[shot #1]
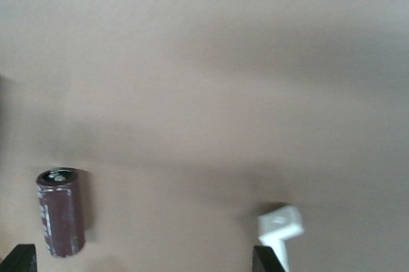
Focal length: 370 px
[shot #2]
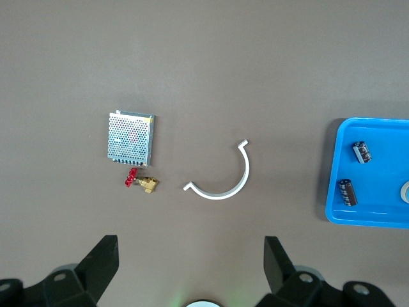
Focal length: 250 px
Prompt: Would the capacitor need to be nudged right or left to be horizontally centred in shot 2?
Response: left

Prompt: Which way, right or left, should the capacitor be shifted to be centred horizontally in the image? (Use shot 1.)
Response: right

